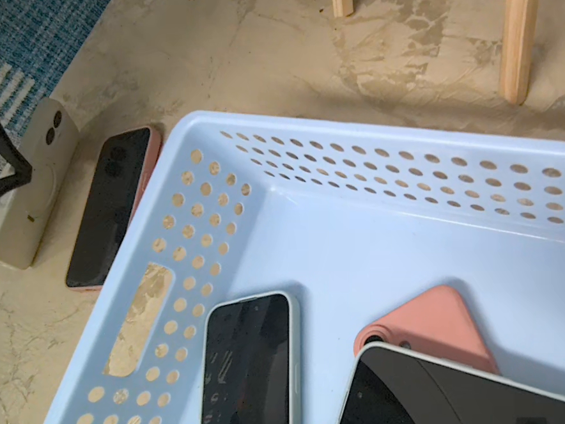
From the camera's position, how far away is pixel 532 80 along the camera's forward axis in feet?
0.88

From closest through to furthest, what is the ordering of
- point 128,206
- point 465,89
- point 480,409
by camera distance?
point 480,409 < point 465,89 < point 128,206

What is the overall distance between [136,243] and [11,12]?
19.43 inches

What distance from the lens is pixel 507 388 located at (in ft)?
0.64

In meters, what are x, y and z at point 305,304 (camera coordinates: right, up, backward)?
(0.018, -0.061, -0.309)

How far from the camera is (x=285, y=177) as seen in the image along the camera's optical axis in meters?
0.34

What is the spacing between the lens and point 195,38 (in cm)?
52.0

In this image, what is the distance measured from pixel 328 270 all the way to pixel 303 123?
10.2 cm

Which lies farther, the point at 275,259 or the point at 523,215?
the point at 275,259

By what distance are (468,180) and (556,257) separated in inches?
2.77

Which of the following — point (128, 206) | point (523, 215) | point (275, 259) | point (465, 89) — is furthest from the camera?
point (128, 206)

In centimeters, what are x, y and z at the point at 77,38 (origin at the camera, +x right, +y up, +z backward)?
(-25.9, 21.3, -71.4)

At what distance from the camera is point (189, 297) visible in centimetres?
32.8

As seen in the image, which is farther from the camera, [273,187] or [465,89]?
[273,187]

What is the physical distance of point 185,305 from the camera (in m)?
0.33

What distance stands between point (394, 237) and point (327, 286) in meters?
0.06

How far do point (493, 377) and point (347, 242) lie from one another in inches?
5.47

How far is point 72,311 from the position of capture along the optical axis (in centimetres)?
46.3

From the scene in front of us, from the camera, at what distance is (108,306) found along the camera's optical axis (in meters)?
0.29

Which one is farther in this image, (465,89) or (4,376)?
(4,376)

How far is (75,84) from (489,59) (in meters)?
0.51

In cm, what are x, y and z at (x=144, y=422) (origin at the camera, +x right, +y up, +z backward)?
(-8.8, -13.3, -31.3)

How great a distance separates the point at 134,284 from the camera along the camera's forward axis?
0.980 feet
